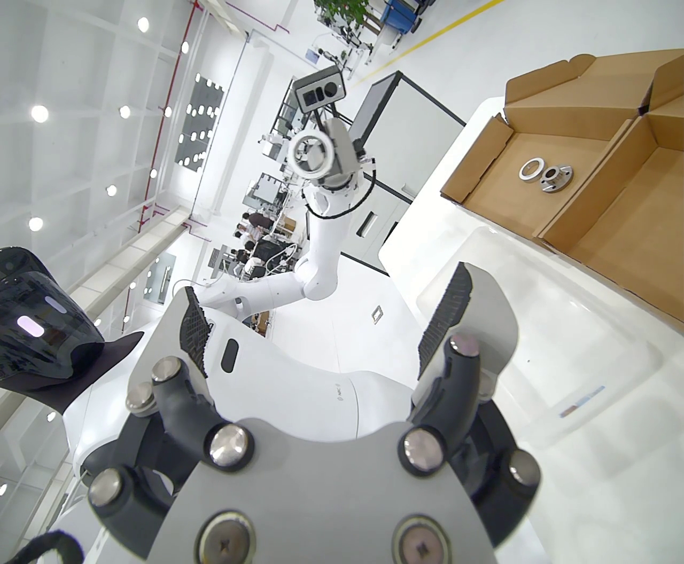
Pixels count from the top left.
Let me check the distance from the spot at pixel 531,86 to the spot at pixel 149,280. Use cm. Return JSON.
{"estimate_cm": 698.4}

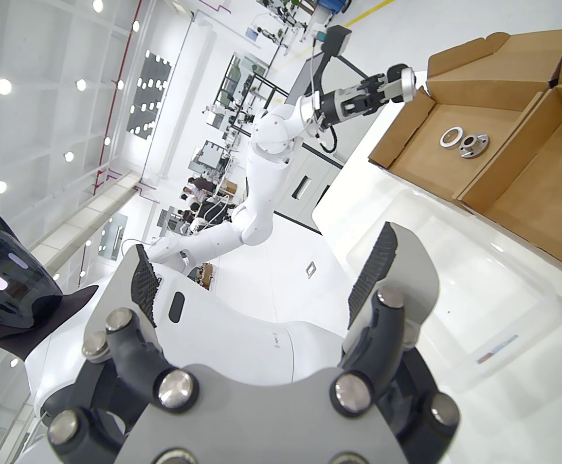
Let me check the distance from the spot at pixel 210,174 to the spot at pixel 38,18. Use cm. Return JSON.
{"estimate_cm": 308.1}

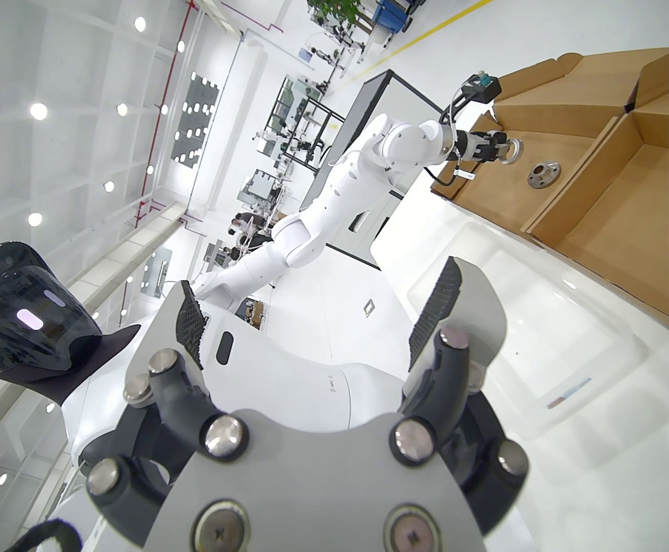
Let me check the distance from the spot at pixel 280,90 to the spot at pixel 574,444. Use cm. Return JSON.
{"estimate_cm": 637.1}

